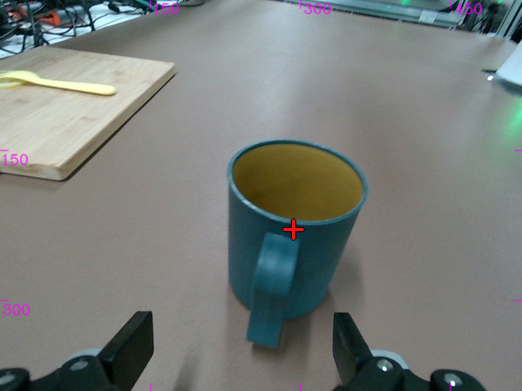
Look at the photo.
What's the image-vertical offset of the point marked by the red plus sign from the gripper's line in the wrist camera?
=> Target offset 1.9 in up.
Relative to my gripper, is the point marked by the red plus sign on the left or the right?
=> right
